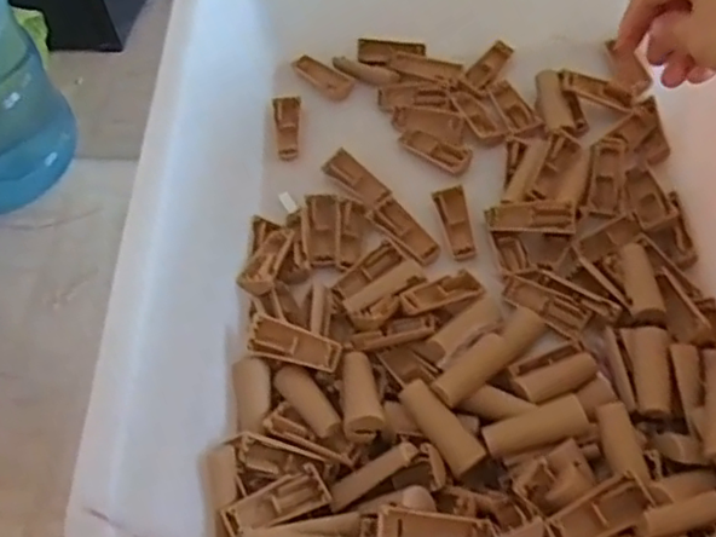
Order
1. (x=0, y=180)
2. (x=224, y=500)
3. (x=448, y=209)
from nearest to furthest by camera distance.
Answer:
1. (x=224, y=500)
2. (x=448, y=209)
3. (x=0, y=180)

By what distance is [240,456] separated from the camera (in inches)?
14.74

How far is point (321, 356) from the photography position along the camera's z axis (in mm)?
406

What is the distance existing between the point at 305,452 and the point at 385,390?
5.6 cm

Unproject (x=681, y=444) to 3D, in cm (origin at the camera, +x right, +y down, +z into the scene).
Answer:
(15.1, 8.2, 35.4)

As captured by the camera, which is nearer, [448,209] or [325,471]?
[325,471]

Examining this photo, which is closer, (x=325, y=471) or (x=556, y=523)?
(x=556, y=523)

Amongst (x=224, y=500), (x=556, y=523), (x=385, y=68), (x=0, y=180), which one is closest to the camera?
(x=556, y=523)

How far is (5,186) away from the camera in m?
1.122

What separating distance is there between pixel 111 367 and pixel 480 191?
0.878 ft

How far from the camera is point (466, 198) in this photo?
0.481 m

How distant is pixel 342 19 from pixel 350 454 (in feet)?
1.003

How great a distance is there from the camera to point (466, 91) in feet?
1.709

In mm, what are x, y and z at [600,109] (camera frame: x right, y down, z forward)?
(158, -104, 497)

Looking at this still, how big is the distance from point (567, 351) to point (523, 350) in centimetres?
2.4

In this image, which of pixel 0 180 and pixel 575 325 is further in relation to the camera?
pixel 0 180

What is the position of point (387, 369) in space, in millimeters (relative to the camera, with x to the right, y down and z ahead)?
(16, 55, 415)

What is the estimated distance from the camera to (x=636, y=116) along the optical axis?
49.6cm

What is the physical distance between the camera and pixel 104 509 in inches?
10.87

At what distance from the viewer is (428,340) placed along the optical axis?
1.348 feet

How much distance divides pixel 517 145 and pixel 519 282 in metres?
0.098

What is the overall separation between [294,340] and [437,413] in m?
0.087

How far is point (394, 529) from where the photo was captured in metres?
0.343
